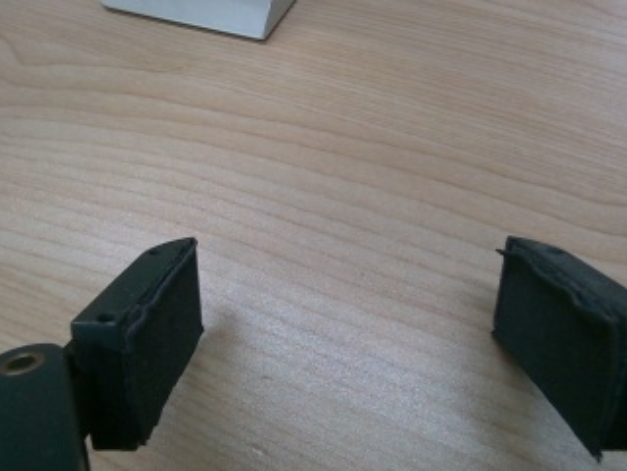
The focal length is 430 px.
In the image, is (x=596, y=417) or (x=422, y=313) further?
(x=422, y=313)

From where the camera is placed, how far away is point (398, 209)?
121 millimetres

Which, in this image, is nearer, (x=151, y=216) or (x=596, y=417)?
(x=596, y=417)

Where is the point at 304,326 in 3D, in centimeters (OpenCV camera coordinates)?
(-0.2, 2.3, 10.7)

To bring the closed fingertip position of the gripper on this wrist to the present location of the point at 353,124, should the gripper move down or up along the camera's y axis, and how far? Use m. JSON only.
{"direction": "up", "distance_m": 0.042}

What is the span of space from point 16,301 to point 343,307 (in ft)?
0.29

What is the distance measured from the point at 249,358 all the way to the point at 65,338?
0.160 ft

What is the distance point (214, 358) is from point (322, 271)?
35mm

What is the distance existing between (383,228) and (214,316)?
5.1 cm

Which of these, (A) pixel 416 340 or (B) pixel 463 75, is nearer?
(A) pixel 416 340

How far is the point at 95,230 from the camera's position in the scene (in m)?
0.12

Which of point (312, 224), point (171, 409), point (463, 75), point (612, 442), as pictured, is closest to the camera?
point (612, 442)

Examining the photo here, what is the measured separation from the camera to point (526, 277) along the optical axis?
0.08 m

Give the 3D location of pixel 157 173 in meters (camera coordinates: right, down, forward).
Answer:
(-0.049, -0.019, 0.134)

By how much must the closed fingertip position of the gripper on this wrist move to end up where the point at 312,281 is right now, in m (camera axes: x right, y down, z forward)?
(-0.009, 0.006, 0.000)

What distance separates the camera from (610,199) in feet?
0.39

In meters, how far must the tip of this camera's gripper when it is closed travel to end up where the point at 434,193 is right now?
0.03

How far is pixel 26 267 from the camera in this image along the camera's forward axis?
0.12 meters

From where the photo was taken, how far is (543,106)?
0.448 feet

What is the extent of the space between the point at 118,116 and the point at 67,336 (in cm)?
7.7

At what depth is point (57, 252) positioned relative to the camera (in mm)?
122

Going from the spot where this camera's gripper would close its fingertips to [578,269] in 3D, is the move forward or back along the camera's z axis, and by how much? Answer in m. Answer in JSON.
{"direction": "back", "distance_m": 0.039}

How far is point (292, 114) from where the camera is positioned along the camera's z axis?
5.59 inches

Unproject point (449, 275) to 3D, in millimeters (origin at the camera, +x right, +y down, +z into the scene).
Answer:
(35, 10, 110)

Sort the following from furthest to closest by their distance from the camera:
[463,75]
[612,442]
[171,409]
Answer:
[463,75] → [171,409] → [612,442]

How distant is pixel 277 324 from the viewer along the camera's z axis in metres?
0.11

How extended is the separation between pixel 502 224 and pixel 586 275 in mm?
47
